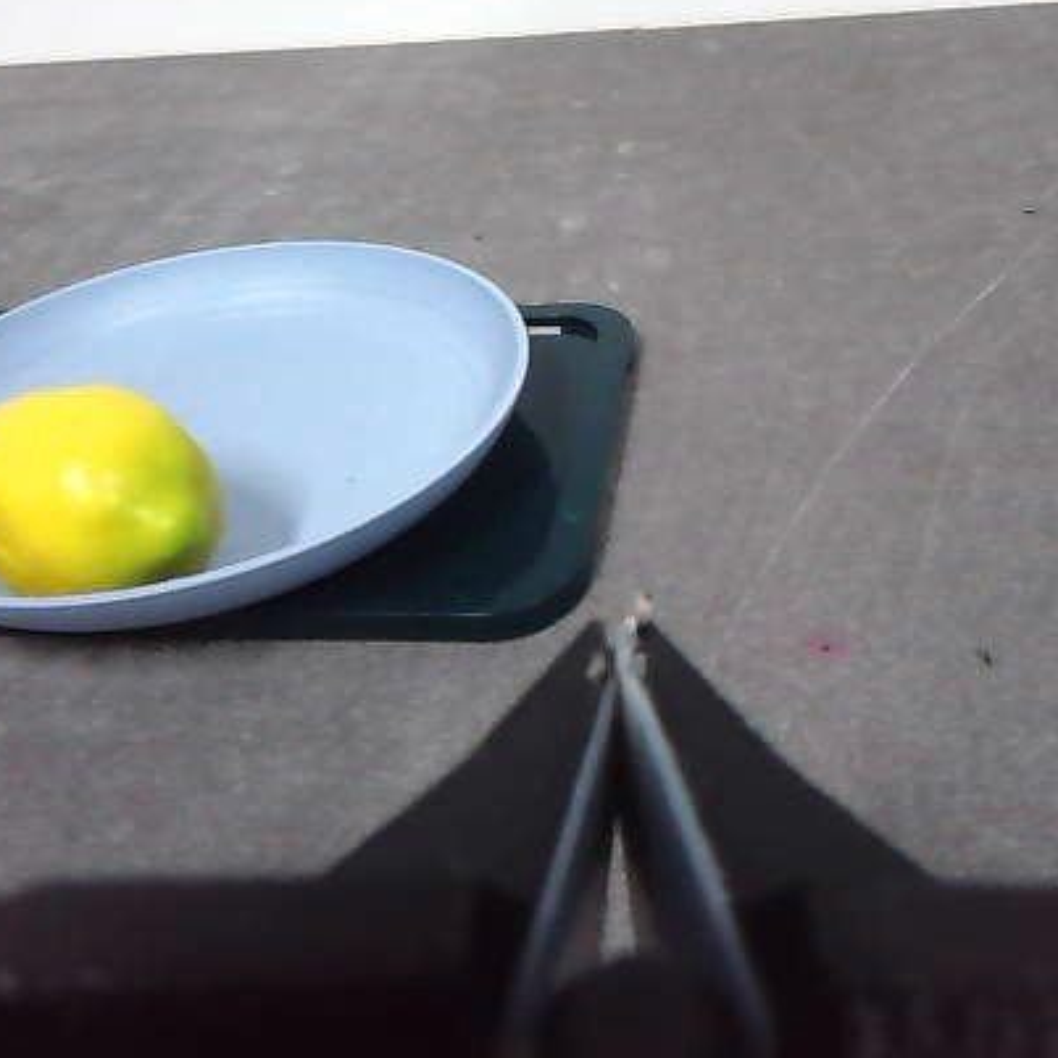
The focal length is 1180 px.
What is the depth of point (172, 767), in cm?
27.5
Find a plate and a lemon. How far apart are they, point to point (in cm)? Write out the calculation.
Plate: at (343, 375), depth ≈ 39.1 cm
Lemon: at (80, 490), depth ≈ 27.3 cm
Offset in the image plane ≈ 4.5 cm
Depth offset = 39.1 - 27.3 = 11.8 cm
Distance = √(offset in the image plane² + depth offset²) = √(4.5² + 11.8²) = 12.6 cm
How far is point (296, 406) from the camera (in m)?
0.380
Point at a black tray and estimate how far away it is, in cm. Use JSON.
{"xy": [501, 559], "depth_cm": 31.5}
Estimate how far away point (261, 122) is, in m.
0.636
